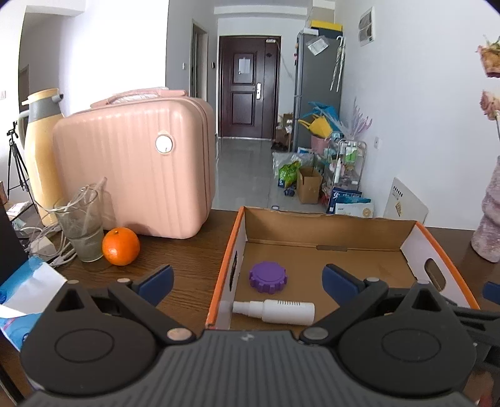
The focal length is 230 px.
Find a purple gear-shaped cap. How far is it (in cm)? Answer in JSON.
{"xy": [268, 276], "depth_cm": 31.0}
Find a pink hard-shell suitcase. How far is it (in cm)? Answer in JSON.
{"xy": [150, 140], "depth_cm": 30.0}
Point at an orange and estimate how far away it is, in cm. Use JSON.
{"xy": [120, 242], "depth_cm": 31.5}
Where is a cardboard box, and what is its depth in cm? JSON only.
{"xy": [309, 180], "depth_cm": 206.7}
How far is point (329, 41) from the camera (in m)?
2.109
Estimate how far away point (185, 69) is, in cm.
263.1
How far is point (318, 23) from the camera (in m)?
2.140
